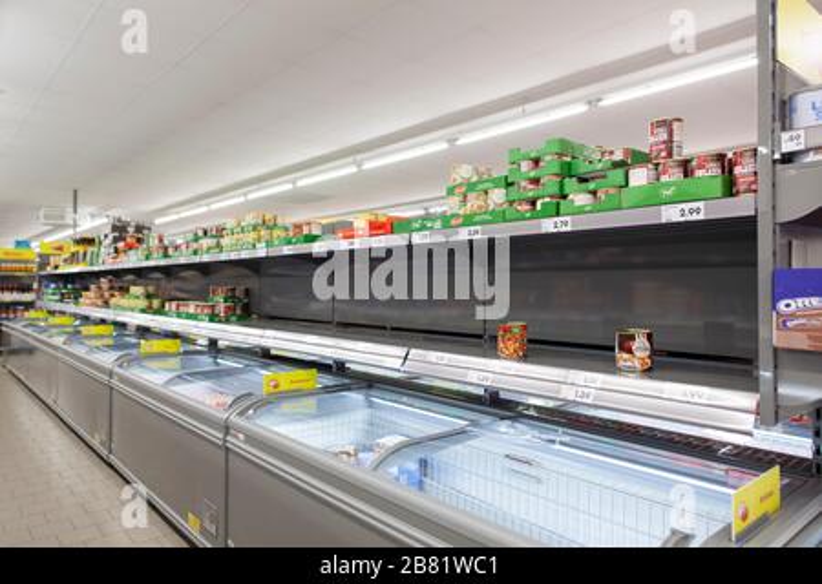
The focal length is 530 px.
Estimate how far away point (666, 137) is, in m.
1.398
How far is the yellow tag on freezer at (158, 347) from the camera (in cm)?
408.0
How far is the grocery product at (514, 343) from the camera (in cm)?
187.5
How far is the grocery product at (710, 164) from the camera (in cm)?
126.1
